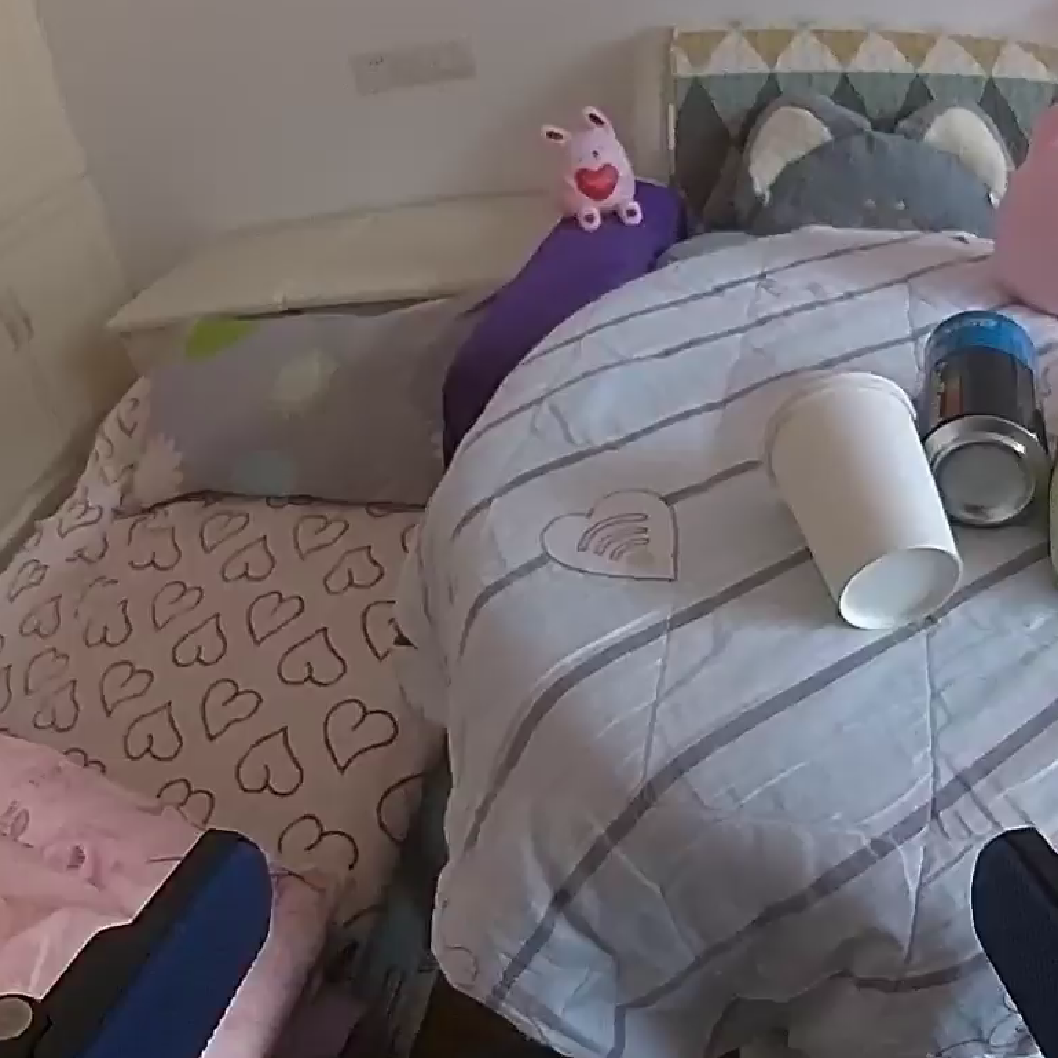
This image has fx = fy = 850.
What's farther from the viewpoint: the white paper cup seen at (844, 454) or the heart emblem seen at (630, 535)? the heart emblem
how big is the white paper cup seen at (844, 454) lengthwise 4.3 in
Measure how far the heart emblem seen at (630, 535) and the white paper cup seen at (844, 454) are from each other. 4.3 in
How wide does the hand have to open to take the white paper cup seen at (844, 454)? 2.3 in
